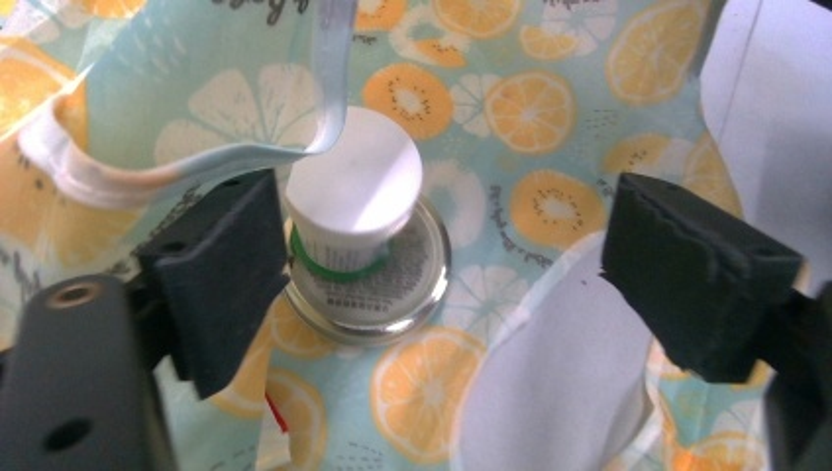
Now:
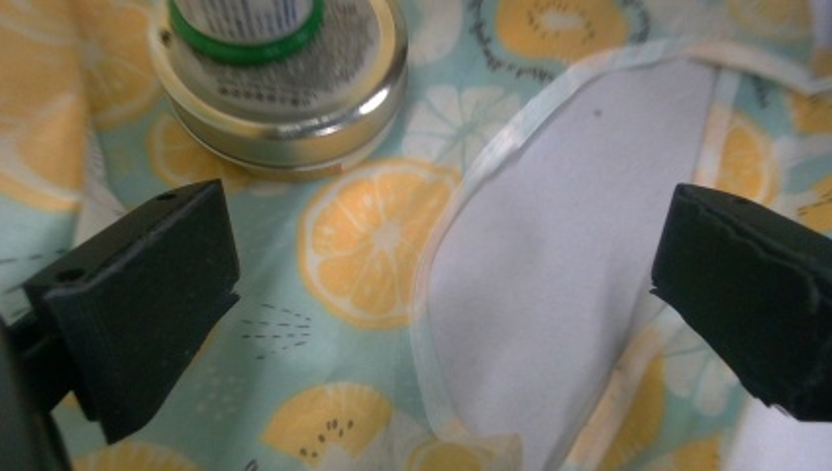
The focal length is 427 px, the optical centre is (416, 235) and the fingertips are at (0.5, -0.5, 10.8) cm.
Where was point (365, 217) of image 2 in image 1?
[417, 373]
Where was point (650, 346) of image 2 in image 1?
out of view
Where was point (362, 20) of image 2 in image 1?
[420, 240]
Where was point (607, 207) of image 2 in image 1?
[589, 361]
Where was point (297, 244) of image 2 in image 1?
[370, 395]
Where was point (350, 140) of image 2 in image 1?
[410, 324]
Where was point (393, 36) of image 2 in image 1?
[441, 249]
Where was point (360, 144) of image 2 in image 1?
[416, 324]
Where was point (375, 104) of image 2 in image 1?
[429, 303]
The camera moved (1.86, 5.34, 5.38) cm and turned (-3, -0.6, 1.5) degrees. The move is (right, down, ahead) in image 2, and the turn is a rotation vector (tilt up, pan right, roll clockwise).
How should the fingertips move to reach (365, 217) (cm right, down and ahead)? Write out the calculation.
Same point in image 1: (417, 373)
Lens distortion: small
With the camera's turn undone = (417, 373) rotated by (3, 0.6, -1.5) degrees = (425, 349)
Parallax in y = 349 - 217 = 132 px
Pixels from centre = 349 - 235 = 114 px
Depth = (focal length · move down - pixels from centre · move ahead) / parallax = (427 · 5.34 - 114 · 5.38) / 132 = (2280.18 - 613.32) / 132 = 1666.86 / 132 = 12.6 cm
Right of the camera = (x - centre x) · depth / focal length = (365 - 416) · 12.6 / 427 = -1.5 cm
Down from the camera = (y - centre y) · depth / focal length = (217 - 235) · 12.6 / 427 = -0.5 cm
From the fingertips = (right, down, depth) - fingertips = (-1.5, -0.5, 12.6) - (0.5, -0.5, 10.8) = (-2.0, 0.0, 1.8) cm
Between the fingers? no
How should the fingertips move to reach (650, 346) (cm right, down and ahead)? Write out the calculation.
Same point in image 1: out of view, so can't triangulate
Depth by eye ≈ 12.5 cm
Right of the camera = (x - centre x) · depth / focal length = (650 - 416) · 12.5 / 427 = 6.9 cm
Down from the camera = (y - centre y) · depth / focal length = (346 - 235) · 12.5 / 427 = 3.2 cm
From the fingertips = (right, down, depth) - fingertips = (6.9, 3.2, 12.5) - (0.5, -0.5, 10.8) = (6.4, 3.7, 1.7) cm
Between the fingers? no
